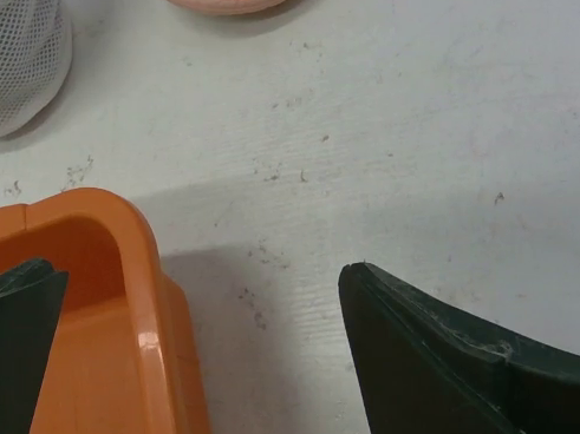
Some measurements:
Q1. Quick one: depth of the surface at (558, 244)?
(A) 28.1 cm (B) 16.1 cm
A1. A

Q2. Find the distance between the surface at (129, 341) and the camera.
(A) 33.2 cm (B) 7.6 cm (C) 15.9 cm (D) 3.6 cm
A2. A

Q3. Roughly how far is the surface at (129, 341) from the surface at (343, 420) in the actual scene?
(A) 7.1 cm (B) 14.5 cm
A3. B

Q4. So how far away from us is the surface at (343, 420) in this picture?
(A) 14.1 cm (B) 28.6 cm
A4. B

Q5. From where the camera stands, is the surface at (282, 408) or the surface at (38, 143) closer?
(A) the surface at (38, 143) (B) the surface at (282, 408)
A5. B

